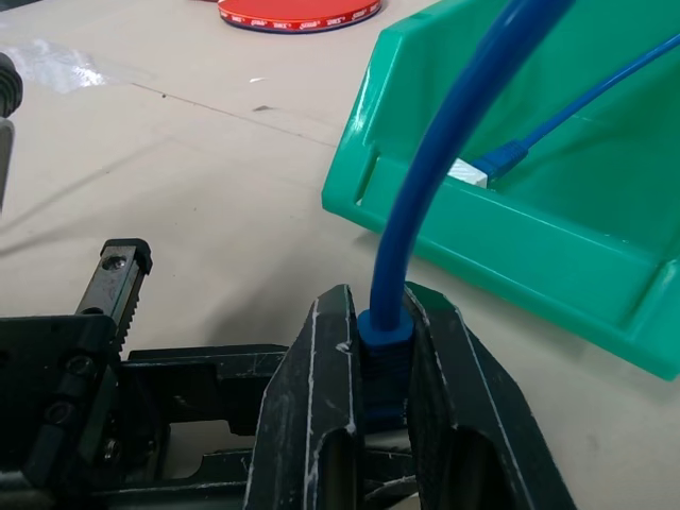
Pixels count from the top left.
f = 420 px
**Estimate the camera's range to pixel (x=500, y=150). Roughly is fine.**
Approximately 17 cm

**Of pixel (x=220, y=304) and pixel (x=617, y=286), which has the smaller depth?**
Pixel (x=617, y=286)

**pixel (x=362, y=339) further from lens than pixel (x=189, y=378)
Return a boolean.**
False

